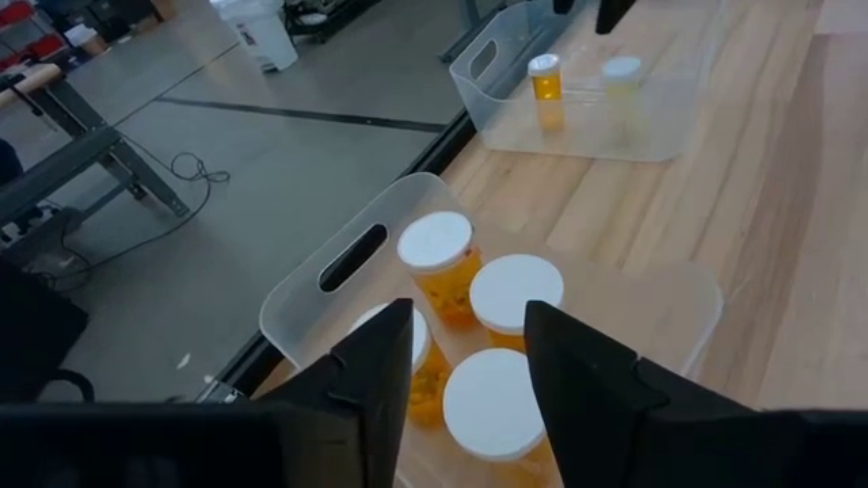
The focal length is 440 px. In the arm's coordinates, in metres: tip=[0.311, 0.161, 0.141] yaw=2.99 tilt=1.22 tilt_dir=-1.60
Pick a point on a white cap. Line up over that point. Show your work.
White cap: at (492, 414)
Where the gripper would land: (534, 462)
Offset right in the picture ~ -0.014 m
Offset up in the picture ~ 0.021 m
Picture right, in the arm's axes = (cos(yaw), sin(yaw)) = (cos(2.99), sin(2.99)) = (-0.989, 0.151)
Picture up, in the arm's axes = (-sin(yaw), cos(yaw)) = (-0.151, -0.989)
Move = offset right * picture right + offset up * picture up = -0.014 * (-0.989, 0.151) + 0.021 * (-0.151, -0.989) = (0.011, -0.023) m
Goal = tip + move = (0.311, 0.161) + (0.011, -0.023) = (0.322, 0.138) m
Distance to move = sqrt(0.011**2 + (-0.023)**2) = 0.025 m
Lined up to begin with (within 0.02 m)? 0.025 >= 0.02, so no
